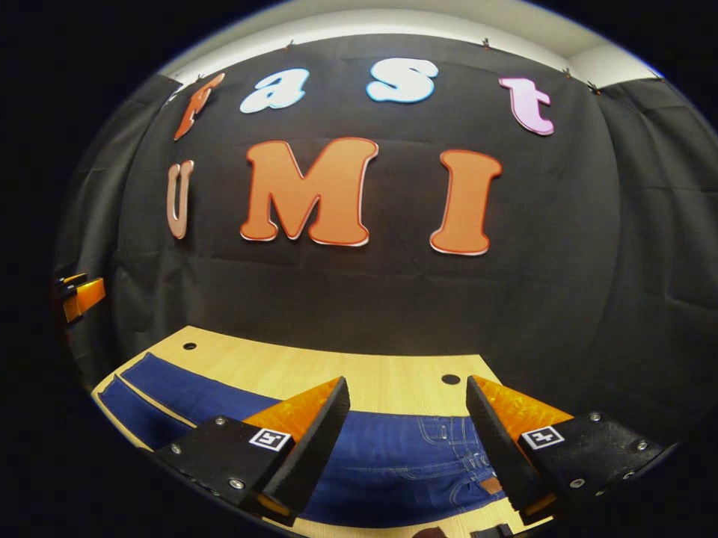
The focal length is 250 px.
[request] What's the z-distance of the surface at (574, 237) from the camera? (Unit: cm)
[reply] ~48.4 centimetres
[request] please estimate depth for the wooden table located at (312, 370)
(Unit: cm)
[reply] ~62.0 centimetres
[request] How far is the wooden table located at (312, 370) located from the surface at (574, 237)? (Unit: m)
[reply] ~0.888 metres
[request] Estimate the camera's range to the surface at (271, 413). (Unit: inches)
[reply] ~3.7 inches
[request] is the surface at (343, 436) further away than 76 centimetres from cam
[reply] No
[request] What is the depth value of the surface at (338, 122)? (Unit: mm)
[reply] ~501 millimetres
